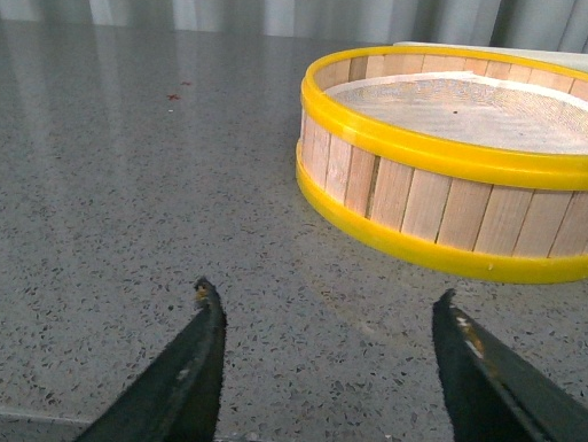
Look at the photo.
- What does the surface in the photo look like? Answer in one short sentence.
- It is a flat, dark grey surface with fine speckles.
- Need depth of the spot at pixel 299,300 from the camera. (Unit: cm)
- approximately 20.7 centimeters
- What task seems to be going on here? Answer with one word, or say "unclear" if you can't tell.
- Unclear
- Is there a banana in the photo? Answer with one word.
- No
